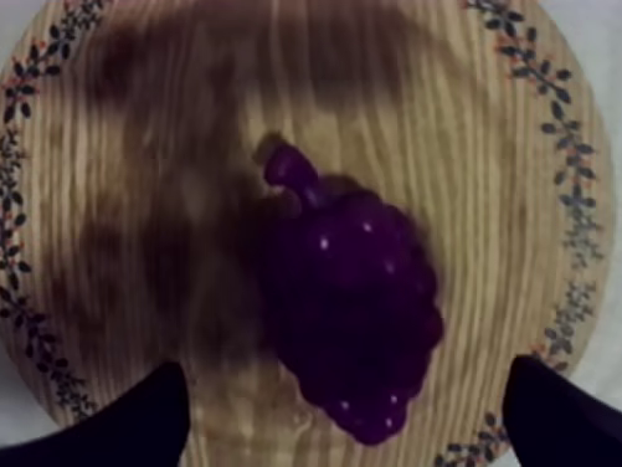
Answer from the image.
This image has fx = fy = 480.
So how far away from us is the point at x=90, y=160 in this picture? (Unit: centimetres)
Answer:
about 21.5cm
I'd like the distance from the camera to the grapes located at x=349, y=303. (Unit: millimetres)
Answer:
about 191mm
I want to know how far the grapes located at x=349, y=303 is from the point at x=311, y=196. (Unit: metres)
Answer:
about 0.045m
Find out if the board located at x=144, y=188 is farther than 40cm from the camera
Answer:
no
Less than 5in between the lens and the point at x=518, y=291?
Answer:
no
